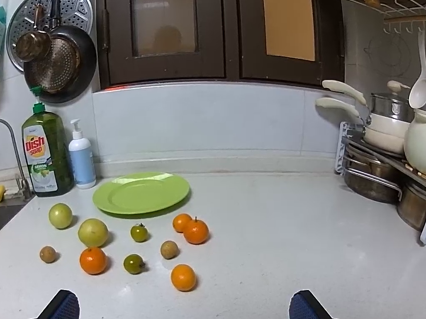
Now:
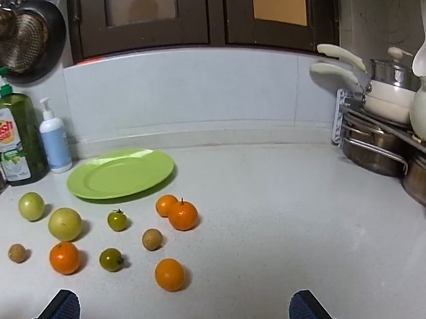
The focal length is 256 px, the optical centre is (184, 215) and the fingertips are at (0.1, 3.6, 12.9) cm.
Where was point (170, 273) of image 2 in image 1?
[184, 275]
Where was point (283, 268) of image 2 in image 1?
[282, 277]
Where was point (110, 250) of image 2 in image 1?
[134, 256]
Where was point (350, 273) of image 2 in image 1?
[343, 284]
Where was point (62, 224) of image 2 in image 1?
[91, 232]
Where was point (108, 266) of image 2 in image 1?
[131, 269]
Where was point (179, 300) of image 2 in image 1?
[190, 298]
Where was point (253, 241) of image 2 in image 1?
[256, 255]
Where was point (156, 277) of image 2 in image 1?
[172, 279]
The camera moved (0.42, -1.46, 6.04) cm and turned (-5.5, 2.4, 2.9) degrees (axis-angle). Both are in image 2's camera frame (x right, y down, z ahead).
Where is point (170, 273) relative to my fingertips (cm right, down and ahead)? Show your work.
In image 1: (184, 275)
Lens distortion: small
Corrected for the turn = (184, 275) rotated by (5.5, -2.4, -2.9) degrees = (176, 250)
Parallax in y = 250 − 273 = -23 px
Pixels from centre = 250 − 215 = 35 px
Depth = (focal length × move down − pixels from centre × move ahead) / parallax = (256 × (-1.46) − 35 × 6.04) / (-23) = (-373.76 − 211.4) / (-23) = -585.16 / (-23) = 25.4 cm
Right of the camera ≈ -1.5 cm
Down from the camera ≈ 5.9 cm
Offset = (right, down, depth) − fingertips = (-1.5, 5.9, 25.4) − (0.1, 3.6, 12.9) = (-1.6, 2.3, 12.5) cm
Between the fingers? no
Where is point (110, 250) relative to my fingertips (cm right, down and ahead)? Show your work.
In image 1: (134, 256)
Lens distortion: small
Corrected for the turn = (134, 256) rotated by (5.5, -2.4, -2.9) degrees = (125, 234)
Parallax in y = 234 − 250 = -16 px
Pixels from centre = 234 − 215 = 19 px
Depth = (focal length × move down − pixels from centre × move ahead) / parallax = (256 × (-1.46) − 19 × 6.04) / (-16) = (-373.76 − 114.76) / (-16) = -488.52 / (-16) = 30.5 cm
Right of the camera ≈ -9.1 cm
Down from the camera ≈ 4.4 cm
Offset = (right, down, depth) − fingertips = (-9.1, 4.4, 30.5) − (0.1, 3.6, 12.9) = (-9.2, 0.8, 17.6) cm
Between the fingers? no
